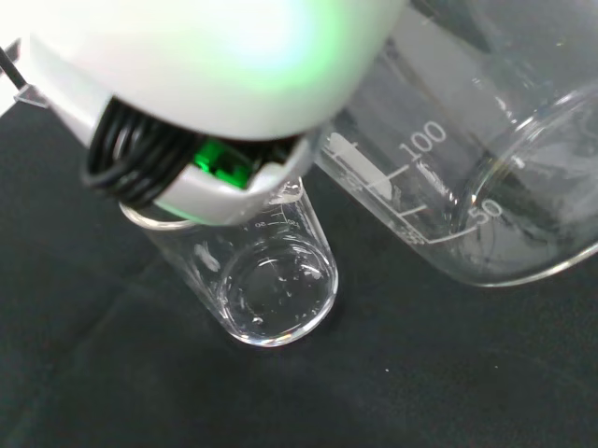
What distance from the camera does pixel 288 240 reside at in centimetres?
29.0

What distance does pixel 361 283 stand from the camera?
0.28 metres

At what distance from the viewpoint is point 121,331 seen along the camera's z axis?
299 millimetres

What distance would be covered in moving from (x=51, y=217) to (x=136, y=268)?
0.09 m

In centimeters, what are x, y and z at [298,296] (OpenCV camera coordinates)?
(-0.1, 3.5, 27.8)

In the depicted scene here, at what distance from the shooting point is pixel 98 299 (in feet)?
1.04

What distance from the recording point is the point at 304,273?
28.5 cm

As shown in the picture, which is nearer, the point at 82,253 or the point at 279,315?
the point at 279,315

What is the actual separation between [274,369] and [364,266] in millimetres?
66

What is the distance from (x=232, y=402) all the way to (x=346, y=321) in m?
0.06

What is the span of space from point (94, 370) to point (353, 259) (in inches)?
5.58

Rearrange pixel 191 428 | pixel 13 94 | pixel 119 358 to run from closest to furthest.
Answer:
pixel 191 428, pixel 119 358, pixel 13 94

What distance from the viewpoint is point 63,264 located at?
342 mm

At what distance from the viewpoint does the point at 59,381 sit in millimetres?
292

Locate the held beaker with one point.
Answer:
(476,177)

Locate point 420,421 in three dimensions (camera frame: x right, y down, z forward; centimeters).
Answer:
(4.8, 7.9, 22.9)

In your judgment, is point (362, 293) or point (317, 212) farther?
point (317, 212)

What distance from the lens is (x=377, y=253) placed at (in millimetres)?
284
